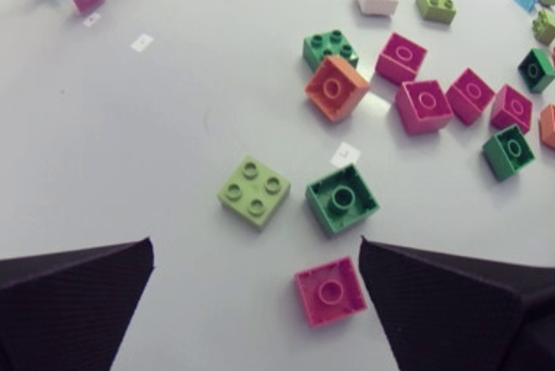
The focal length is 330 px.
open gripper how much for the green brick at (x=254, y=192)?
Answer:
33 mm
